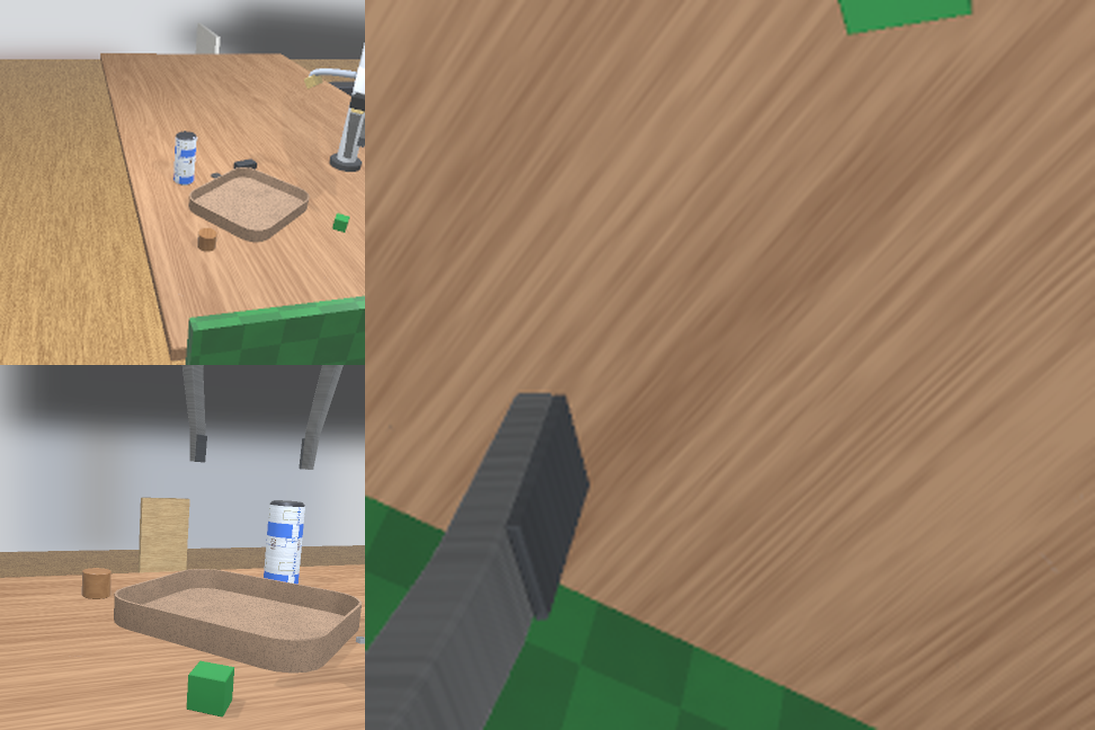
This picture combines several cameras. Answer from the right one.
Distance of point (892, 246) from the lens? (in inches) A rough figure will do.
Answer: 15
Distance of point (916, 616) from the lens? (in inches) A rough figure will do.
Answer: 19
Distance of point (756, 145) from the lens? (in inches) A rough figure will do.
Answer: 14
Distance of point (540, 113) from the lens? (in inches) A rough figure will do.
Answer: 14
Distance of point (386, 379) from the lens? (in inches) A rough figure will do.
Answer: 17
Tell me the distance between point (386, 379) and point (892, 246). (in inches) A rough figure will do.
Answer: 6
